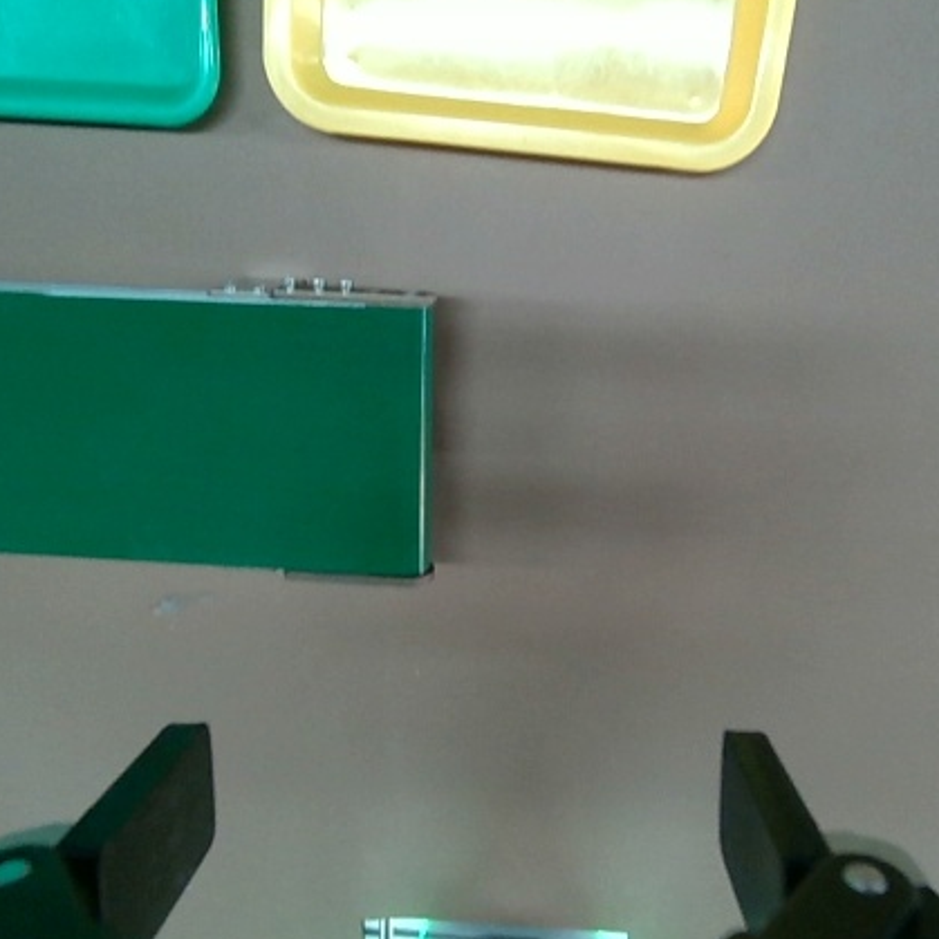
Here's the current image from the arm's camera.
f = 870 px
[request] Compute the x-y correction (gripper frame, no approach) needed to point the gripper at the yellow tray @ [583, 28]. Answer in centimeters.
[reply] Right 4.1cm and up 24.1cm
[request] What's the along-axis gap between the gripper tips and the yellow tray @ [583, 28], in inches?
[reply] 12.8in
